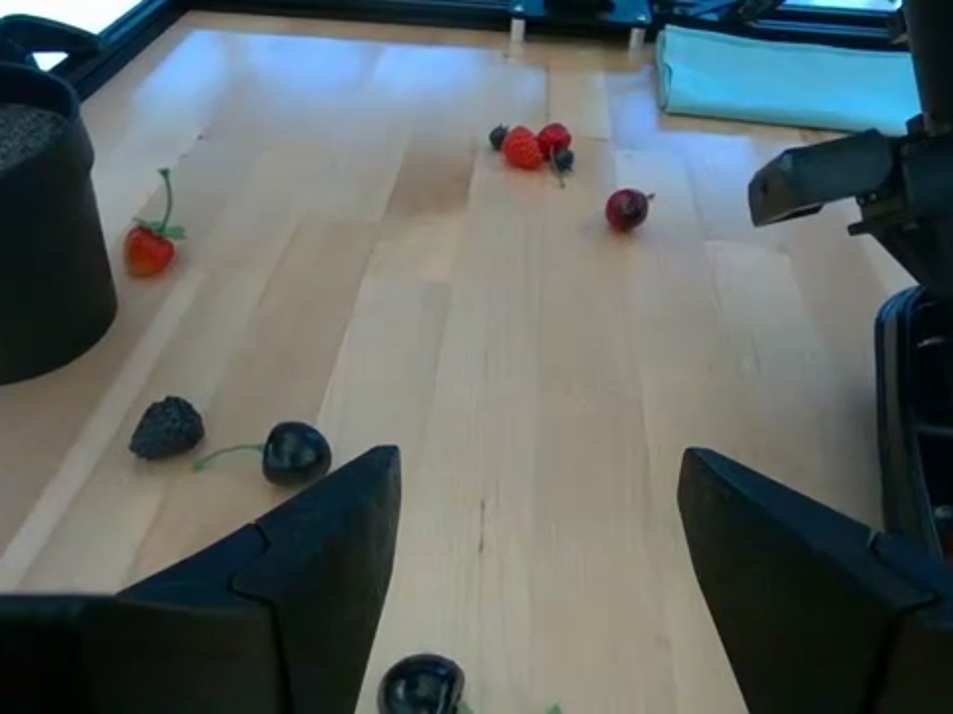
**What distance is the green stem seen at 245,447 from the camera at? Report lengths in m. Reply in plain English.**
The camera sees the green stem seen at 245,447 at a depth of 0.258 m.

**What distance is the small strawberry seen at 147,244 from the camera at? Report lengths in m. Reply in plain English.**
The camera sees the small strawberry seen at 147,244 at a depth of 0.322 m.

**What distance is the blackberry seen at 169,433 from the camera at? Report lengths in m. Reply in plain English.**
The camera sees the blackberry seen at 169,433 at a depth of 0.245 m.

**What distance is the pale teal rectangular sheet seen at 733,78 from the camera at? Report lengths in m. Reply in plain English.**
The camera sees the pale teal rectangular sheet seen at 733,78 at a depth of 0.496 m.

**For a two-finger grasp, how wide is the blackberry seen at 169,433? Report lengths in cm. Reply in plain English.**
The blackberry seen at 169,433 has a width of 2.6 cm.

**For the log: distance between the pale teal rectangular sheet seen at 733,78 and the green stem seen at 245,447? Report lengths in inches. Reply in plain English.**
The distance separating the pale teal rectangular sheet seen at 733,78 and the green stem seen at 245,447 is roughly 17.8 in.

